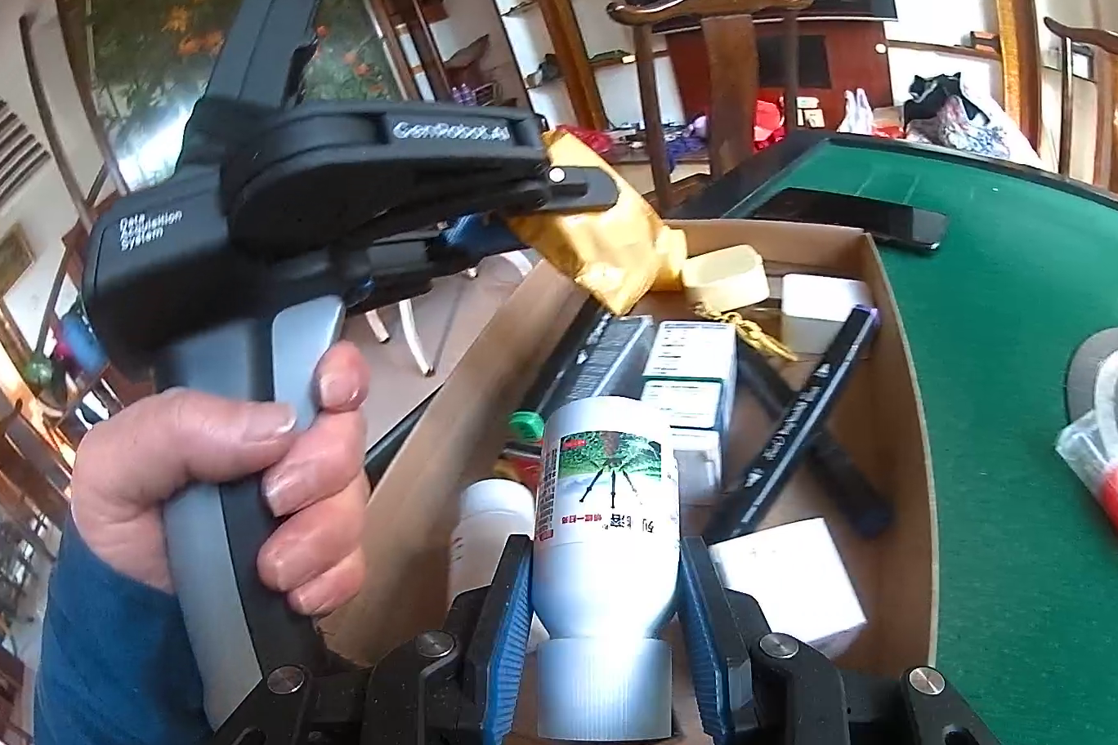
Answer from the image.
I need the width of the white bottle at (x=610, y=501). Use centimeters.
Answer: roughly 3.2 centimeters
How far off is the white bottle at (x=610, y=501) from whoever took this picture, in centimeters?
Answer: The white bottle at (x=610, y=501) sits about 10.8 centimeters away.
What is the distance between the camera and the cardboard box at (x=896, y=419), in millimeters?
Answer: Looks like 181 millimeters.
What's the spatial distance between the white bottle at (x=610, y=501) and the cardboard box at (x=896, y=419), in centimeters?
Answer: Straight line: 14.0 centimeters.
